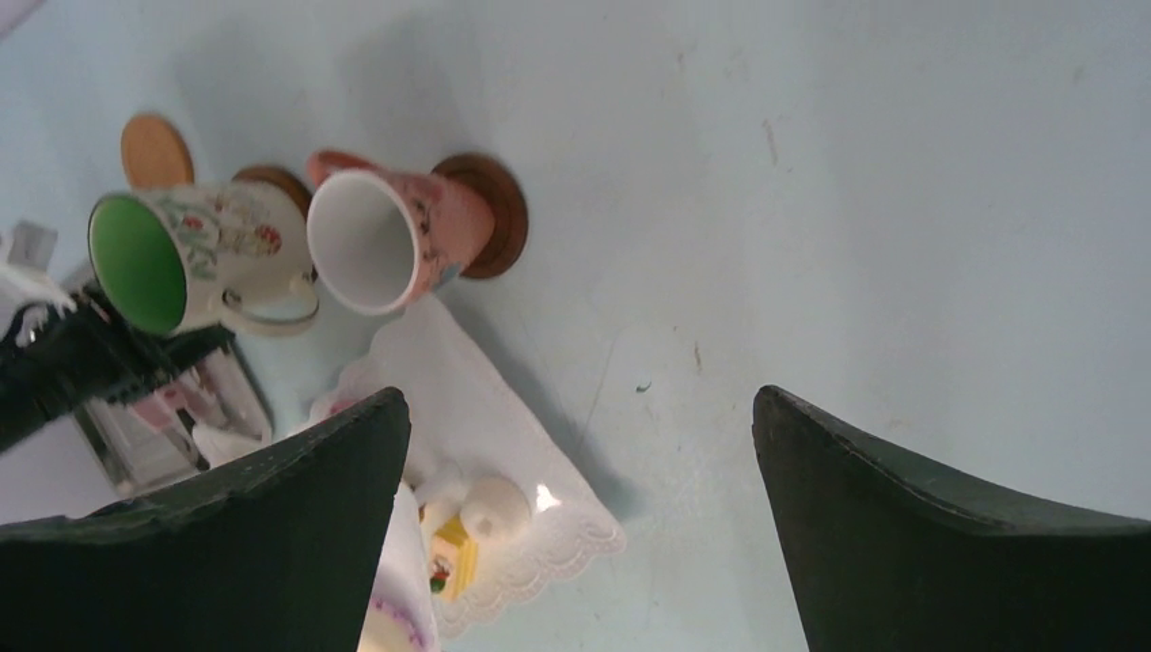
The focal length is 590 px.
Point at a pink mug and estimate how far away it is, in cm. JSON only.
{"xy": [401, 204], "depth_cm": 31.0}
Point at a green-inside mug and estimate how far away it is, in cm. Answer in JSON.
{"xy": [197, 247], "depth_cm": 39.0}
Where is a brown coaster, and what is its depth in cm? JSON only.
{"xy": [473, 170], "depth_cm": 40.7}
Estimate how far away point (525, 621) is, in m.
0.53
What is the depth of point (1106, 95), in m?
0.27
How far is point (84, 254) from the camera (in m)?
0.63
